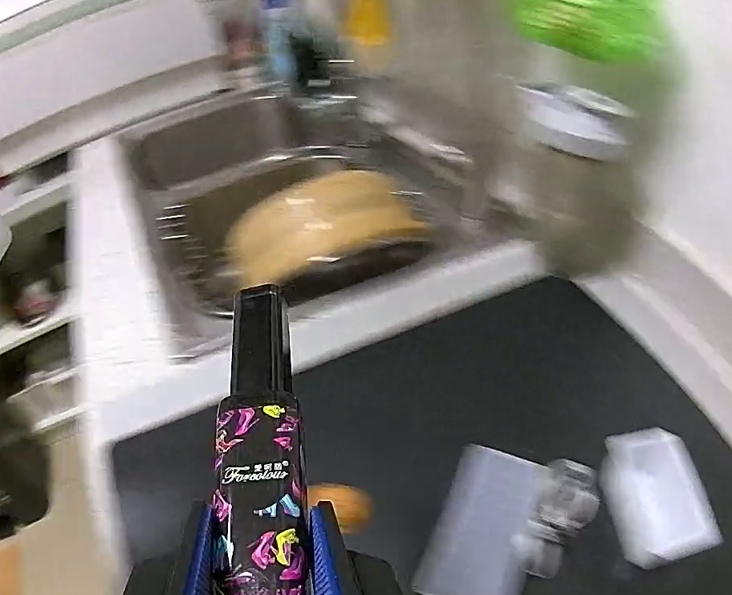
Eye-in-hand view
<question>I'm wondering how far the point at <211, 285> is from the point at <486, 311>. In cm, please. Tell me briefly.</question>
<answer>I get 27.4 cm.</answer>
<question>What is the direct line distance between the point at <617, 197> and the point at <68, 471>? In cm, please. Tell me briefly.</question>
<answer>Around 151.7 cm, point to point.</answer>
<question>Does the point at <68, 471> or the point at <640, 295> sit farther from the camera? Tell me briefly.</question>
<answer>The point at <68, 471>, I'd say.</answer>
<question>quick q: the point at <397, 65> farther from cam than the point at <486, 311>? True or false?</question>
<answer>true</answer>
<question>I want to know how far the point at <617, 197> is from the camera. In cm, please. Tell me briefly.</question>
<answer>It's roughly 47.0 cm from the lens.</answer>
